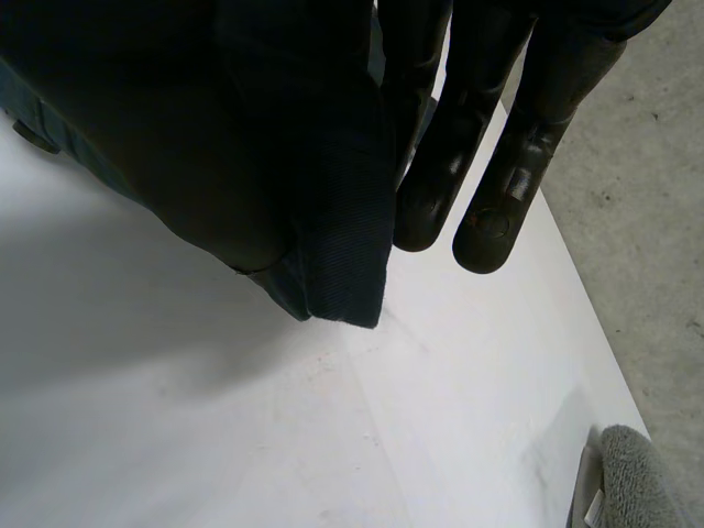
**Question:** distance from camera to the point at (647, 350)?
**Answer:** 61 centimetres.

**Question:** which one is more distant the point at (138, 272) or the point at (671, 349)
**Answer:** The point at (671, 349).

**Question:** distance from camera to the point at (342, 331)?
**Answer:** 24 centimetres.

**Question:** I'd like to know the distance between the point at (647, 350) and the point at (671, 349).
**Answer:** 3 centimetres.

